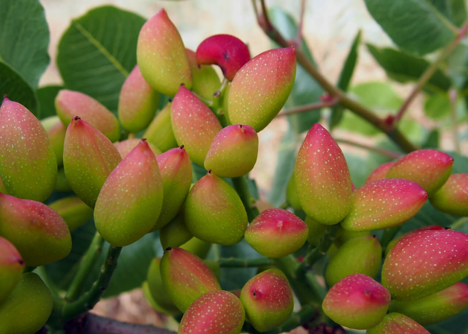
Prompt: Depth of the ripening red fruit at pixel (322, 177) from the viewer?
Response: Approximately 146 mm.

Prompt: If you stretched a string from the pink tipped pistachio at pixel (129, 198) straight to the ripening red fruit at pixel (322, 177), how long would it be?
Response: Approximately 42 mm.

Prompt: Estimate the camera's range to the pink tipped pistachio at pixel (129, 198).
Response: Approximately 138 mm.

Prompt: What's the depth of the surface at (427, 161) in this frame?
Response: Approximately 156 mm.

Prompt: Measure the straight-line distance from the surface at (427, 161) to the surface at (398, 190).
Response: Approximately 15 mm.

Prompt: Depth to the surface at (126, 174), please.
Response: Approximately 138 mm.

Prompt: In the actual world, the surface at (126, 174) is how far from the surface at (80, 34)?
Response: Approximately 94 mm.

